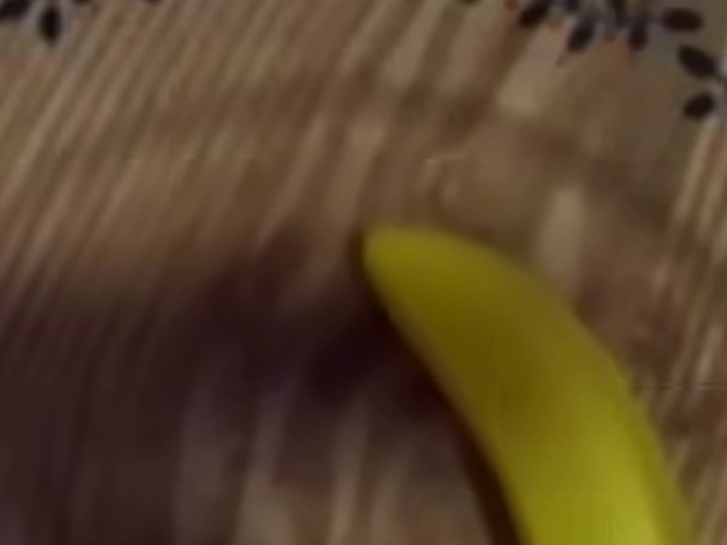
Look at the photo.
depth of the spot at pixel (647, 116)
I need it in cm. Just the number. 28.5
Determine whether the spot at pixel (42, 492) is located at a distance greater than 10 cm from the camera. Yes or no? Yes.
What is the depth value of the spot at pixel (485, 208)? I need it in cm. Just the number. 28.9
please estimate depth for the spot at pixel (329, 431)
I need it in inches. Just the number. 11.1
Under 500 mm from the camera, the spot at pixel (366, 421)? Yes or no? Yes.
